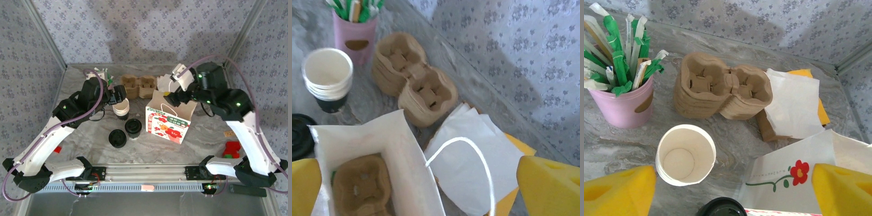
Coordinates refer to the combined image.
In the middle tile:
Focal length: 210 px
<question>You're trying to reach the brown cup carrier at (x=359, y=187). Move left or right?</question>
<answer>left</answer>
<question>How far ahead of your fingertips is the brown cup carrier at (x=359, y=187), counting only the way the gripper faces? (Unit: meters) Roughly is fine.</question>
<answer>That'd be 0.23 m.</answer>
